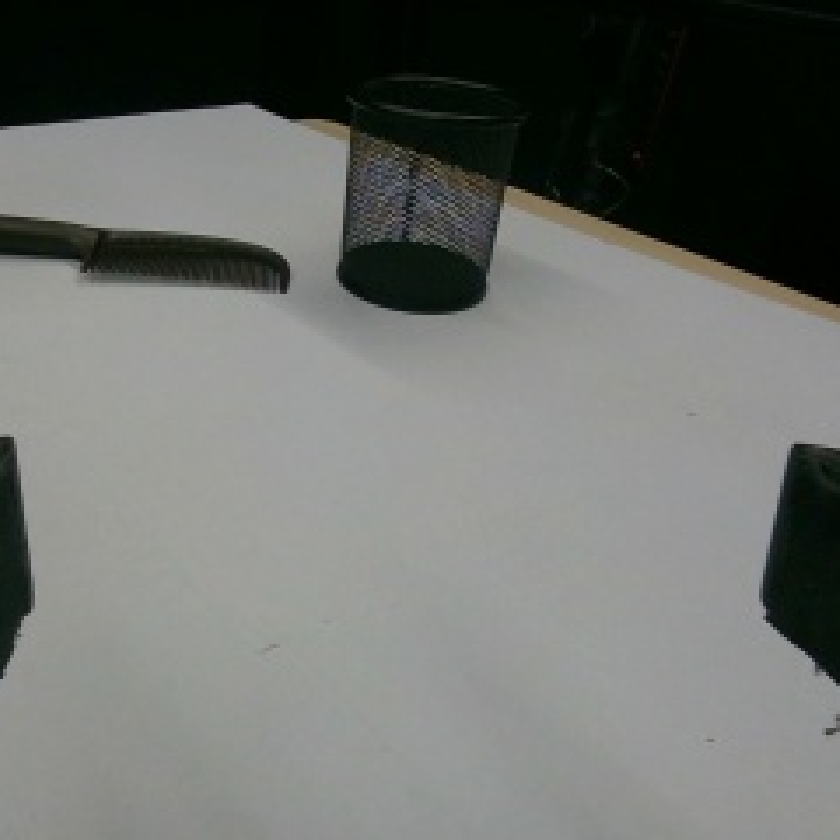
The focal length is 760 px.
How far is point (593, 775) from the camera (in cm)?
18.7
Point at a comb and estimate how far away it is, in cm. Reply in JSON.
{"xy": [85, 246], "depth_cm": 40.4}
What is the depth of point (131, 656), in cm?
20.6
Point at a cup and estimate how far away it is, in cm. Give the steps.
Pixel: (425, 190)
Opposite edges: (420, 313), (439, 79)
Size in the image = √((439 − 420)² + (313 − 79)²) = 235 px
Actual size ≈ 12.1 cm
Depth = focal length × actual size / size in the image = 760 × 12.1 / 235 = 39.1 cm
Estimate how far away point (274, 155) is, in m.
0.595
